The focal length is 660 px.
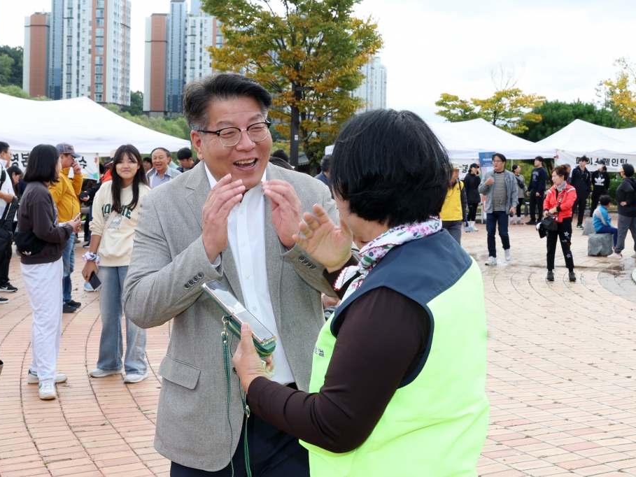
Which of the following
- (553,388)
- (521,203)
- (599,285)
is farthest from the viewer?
(521,203)

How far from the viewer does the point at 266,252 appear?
2.10m

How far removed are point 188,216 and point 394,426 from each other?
1.05 meters

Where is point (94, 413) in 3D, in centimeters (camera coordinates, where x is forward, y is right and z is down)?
(493, -169, 132)

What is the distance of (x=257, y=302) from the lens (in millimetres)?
2053

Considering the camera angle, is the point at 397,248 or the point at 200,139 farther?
the point at 200,139

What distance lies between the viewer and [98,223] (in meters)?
6.13

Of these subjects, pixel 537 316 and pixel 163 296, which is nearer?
pixel 163 296

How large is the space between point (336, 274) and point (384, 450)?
2.39 ft

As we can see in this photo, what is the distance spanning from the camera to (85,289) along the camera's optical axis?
32.7ft

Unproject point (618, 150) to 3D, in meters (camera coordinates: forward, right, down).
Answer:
(22.48, 10.21, -3.01)

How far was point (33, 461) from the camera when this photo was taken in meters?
4.03

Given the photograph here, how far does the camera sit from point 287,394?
147 cm

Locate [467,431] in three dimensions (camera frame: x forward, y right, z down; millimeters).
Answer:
(1424, 322, 418)

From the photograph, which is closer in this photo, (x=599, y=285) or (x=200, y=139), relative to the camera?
(x=200, y=139)

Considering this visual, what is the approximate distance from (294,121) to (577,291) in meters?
16.4

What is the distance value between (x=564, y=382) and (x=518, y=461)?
6.30ft

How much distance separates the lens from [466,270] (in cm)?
145

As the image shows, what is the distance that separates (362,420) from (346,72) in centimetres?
2428

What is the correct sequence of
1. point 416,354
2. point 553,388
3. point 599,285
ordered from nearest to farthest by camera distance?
point 416,354
point 553,388
point 599,285

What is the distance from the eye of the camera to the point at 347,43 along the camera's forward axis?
959 inches

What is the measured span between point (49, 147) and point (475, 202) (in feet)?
51.2

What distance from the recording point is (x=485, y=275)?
11802mm
